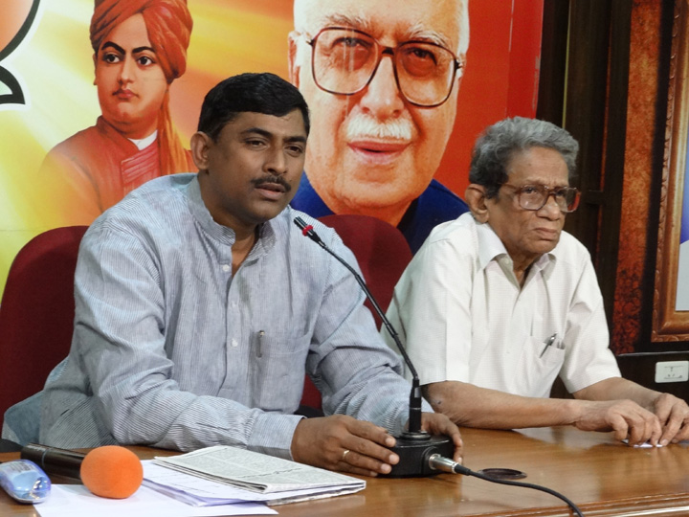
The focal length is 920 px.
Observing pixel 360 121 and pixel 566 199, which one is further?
pixel 360 121

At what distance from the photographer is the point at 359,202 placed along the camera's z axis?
3.06 metres

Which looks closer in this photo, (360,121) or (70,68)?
(70,68)

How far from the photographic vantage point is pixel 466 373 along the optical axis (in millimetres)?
2238

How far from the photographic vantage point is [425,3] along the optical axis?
10.1 feet

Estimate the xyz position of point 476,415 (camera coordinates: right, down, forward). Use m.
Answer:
(0.29, 0.35, 2.05)

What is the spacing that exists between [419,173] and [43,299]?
143 centimetres

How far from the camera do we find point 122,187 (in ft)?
8.55

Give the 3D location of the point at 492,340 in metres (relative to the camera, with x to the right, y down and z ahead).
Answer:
(0.39, 0.22, 2.42)

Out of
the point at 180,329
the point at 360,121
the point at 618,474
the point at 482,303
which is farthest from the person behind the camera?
the point at 360,121

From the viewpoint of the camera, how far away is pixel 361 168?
305 centimetres

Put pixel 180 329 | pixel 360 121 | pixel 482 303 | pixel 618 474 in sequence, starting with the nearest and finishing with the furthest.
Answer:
pixel 618 474 → pixel 180 329 → pixel 482 303 → pixel 360 121

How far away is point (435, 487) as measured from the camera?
55.5 inches

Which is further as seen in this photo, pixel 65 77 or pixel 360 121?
pixel 360 121

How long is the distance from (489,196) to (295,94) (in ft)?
2.38

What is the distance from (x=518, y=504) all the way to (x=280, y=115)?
1018mm

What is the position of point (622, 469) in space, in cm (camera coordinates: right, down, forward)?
(50, 38, 164)

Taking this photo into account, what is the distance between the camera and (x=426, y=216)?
3.18m

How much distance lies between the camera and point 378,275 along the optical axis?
8.76ft

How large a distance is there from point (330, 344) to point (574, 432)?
1.89 ft

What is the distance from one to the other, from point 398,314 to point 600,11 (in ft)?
5.30

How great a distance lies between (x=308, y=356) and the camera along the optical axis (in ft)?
7.14

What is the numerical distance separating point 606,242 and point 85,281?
223 centimetres
